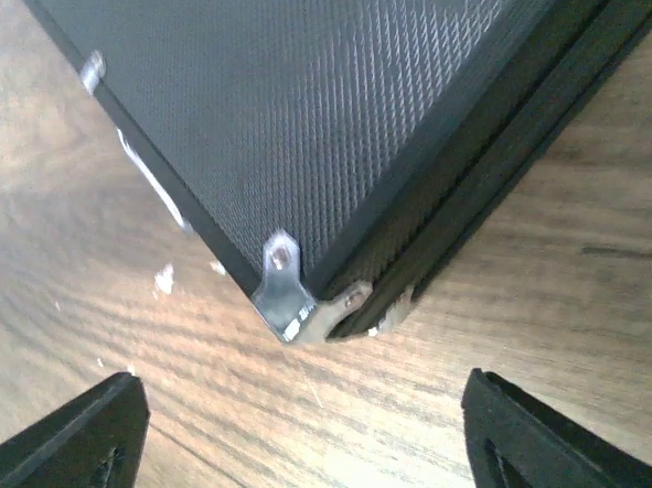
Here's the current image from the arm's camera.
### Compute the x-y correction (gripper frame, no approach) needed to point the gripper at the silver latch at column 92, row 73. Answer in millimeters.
The gripper should go 91 millimeters to the left and 60 millimeters up.

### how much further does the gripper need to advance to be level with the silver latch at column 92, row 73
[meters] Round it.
About 0.12 meters along the axis.

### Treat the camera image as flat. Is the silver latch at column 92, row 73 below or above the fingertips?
The silver latch at column 92, row 73 appears above the fingertips in the camera image.

